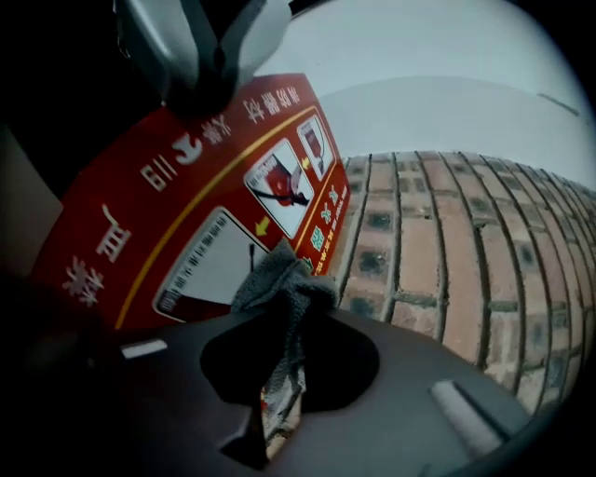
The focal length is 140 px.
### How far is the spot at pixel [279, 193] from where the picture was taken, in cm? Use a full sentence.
From the lens, the spot at pixel [279, 193] is about 10.3 cm away.

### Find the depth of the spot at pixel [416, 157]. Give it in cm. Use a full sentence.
In camera coordinates, the spot at pixel [416, 157] has a depth of 24.2 cm.

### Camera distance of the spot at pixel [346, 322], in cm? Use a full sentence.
The camera is separated from the spot at pixel [346, 322] by 6.5 cm.

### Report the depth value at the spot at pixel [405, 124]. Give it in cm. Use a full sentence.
The z-distance from the camera to the spot at pixel [405, 124] is 22.9 cm.

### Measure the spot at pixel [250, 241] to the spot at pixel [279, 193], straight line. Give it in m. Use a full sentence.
The spot at pixel [250, 241] and the spot at pixel [279, 193] sit about 0.043 m from each other.

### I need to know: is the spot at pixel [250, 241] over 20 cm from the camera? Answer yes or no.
No

